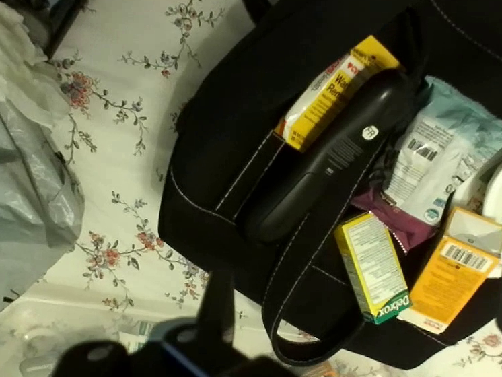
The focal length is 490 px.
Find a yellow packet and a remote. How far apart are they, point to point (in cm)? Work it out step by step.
Yellow packet: pixel (337, 97), depth ≈ 41.1 cm
Remote: pixel (330, 159), depth ≈ 40.9 cm
Difference across the image ≈ 5.2 cm
Depth difference = 41.1 - 40.9 = 0.2 cm
Straight-line distance = √(difference across the image² + depth difference²) = √(5.2² + 0.2²) = 5.2 cm
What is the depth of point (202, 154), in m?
0.401
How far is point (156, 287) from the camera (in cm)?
57.7
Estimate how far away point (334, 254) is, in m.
0.490
